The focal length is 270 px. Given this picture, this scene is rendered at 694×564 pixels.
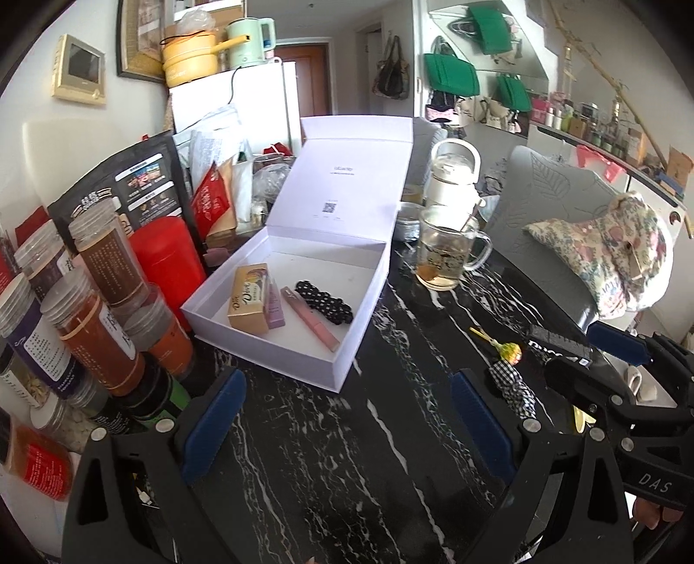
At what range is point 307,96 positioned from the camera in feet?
9.976

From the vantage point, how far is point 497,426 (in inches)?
2.70

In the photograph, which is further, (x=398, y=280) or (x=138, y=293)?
(x=398, y=280)

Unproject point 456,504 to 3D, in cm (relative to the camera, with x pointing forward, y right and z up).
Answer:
(17.6, 10.3, -19.7)

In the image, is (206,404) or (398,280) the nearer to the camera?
(206,404)

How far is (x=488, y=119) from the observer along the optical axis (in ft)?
5.870

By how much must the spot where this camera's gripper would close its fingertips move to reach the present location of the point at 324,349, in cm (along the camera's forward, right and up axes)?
(18.9, -2.5, -3.3)

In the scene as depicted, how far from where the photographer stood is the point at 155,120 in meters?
0.664

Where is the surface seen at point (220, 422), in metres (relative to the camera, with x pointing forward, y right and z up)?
(0.083, -0.046, -0.048)

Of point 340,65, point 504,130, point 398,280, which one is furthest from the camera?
point 340,65

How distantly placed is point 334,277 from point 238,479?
318 millimetres

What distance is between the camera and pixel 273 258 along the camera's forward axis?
0.468m

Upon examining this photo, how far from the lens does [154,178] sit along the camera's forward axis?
1.027 feet

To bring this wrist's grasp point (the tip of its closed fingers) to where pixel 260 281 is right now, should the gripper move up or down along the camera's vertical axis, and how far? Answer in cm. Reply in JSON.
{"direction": "up", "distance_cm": 5.1}

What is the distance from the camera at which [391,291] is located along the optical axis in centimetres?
40.0

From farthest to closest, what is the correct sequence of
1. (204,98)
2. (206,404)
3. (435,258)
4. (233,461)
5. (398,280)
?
(204,98) > (398,280) > (435,258) > (233,461) > (206,404)

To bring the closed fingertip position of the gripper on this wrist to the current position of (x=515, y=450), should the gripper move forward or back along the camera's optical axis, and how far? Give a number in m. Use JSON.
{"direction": "back", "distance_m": 0.074}

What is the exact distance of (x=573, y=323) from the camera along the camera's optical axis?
32.3 centimetres

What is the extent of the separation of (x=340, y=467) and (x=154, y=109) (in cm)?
123.7

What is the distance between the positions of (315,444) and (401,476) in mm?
92

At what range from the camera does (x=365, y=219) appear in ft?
1.342

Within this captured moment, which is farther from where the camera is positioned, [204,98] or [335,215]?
[204,98]

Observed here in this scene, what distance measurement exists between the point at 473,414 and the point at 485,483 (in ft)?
0.635

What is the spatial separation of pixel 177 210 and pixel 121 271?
7.96 inches

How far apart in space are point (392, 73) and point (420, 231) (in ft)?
7.297

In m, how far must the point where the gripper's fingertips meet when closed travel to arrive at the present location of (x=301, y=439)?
0.163

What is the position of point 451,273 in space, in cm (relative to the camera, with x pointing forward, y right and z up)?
(36.4, 15.2, 3.0)
